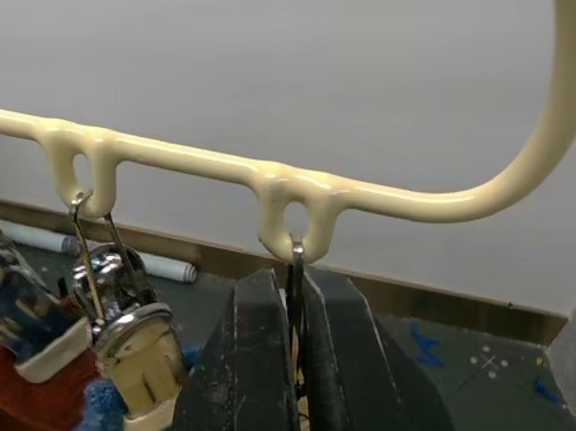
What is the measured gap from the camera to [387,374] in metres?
0.070

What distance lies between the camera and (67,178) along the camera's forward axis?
11.6 centimetres

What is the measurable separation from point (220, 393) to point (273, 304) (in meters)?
0.020

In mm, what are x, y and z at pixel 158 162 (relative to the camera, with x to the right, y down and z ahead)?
(-29, -12, 114)

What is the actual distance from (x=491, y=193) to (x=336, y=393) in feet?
0.167

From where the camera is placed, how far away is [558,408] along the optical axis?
3.181ft

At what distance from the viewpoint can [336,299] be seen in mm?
85

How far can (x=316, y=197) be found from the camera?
10.2 cm

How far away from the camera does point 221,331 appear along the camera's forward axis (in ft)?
0.253

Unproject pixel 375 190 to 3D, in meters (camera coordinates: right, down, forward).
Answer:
(0.017, -0.005, 0.102)

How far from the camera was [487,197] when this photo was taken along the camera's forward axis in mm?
98

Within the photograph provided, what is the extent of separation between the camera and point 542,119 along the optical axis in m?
0.087

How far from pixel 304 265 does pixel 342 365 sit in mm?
31

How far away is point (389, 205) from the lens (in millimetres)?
102

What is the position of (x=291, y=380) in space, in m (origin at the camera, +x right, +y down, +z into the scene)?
(0.000, 0.022, 0.067)
